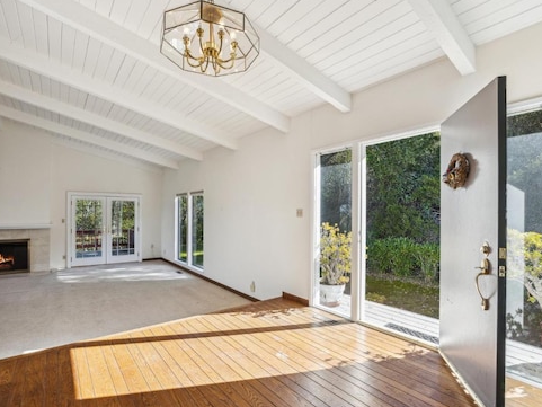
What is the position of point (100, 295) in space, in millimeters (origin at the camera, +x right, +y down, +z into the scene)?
(-2943, 1600, 5465)

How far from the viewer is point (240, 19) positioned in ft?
6.71

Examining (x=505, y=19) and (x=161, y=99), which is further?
(x=161, y=99)

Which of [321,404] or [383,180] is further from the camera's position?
[383,180]

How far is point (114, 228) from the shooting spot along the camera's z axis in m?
8.93

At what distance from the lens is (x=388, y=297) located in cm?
372

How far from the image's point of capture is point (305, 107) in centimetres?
435

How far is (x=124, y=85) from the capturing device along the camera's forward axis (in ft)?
14.4

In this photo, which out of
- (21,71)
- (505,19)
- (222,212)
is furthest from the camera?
(222,212)

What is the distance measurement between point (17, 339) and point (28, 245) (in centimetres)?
494

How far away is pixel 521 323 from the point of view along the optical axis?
251 centimetres

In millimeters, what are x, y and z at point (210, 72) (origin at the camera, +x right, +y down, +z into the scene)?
(-672, -1421, 3601)

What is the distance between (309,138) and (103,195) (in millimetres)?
6705

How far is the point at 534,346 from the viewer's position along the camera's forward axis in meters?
2.45

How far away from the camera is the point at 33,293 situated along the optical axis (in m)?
5.58

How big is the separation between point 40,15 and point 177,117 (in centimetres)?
217

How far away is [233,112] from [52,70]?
7.62 ft

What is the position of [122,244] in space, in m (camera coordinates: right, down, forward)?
(-4.22, 1.16, 9.03)

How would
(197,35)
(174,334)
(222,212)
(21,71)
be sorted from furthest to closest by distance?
(222,212)
(21,71)
(174,334)
(197,35)

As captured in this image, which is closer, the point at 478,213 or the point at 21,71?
the point at 478,213

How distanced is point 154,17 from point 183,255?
6420 mm

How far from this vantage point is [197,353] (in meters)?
2.87

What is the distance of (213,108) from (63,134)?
4.45 m
